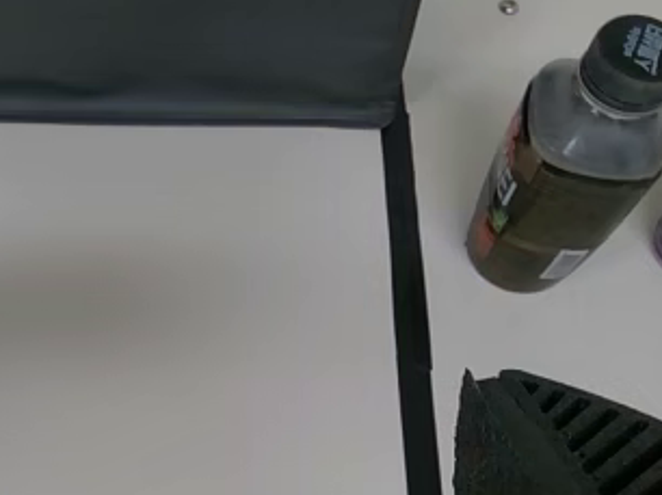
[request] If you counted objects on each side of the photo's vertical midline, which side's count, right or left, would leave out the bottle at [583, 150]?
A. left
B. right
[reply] A. left
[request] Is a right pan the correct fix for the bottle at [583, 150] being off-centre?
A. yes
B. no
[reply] A. yes
